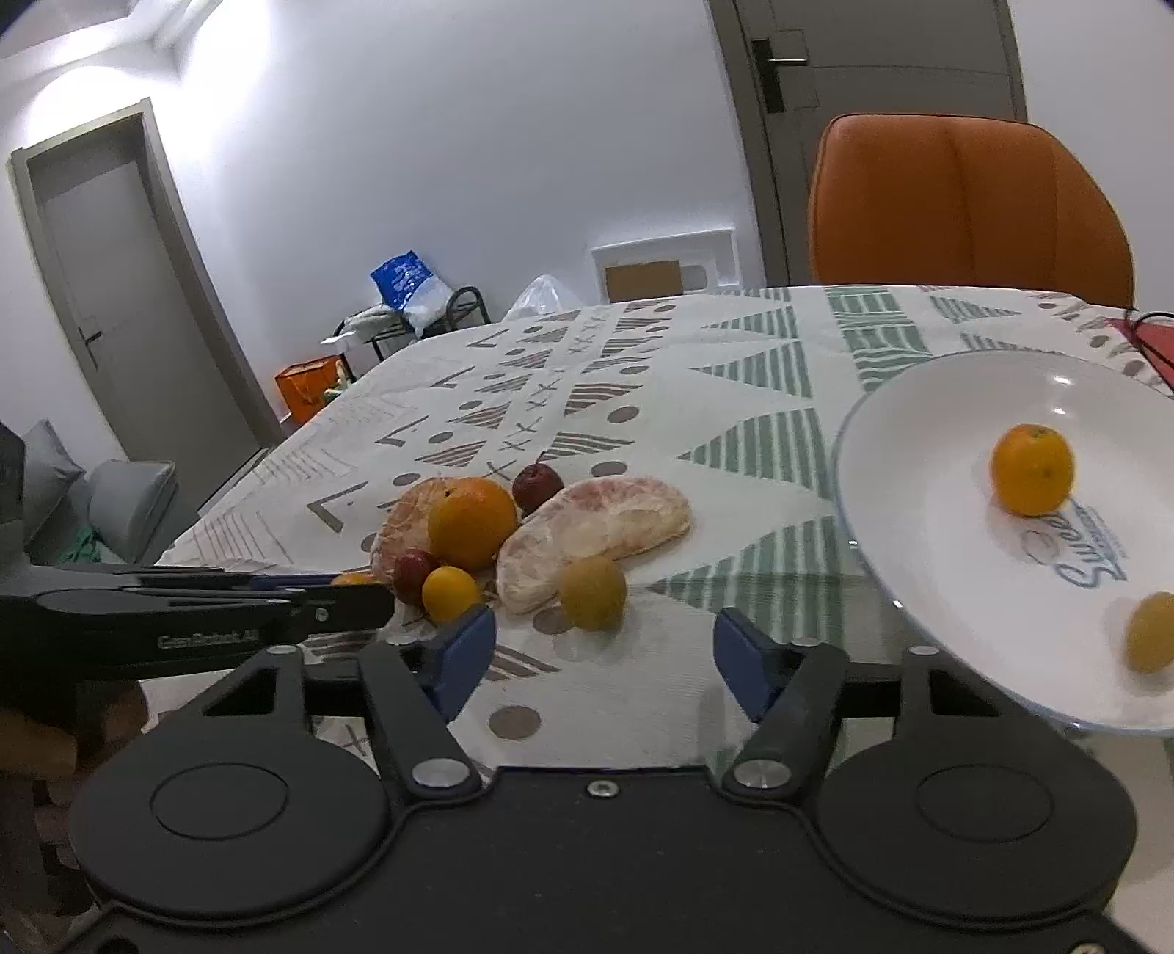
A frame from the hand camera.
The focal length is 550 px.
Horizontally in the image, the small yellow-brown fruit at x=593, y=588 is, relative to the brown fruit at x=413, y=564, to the right.
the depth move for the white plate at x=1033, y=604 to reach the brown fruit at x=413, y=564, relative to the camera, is farther
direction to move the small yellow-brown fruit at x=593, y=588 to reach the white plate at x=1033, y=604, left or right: right
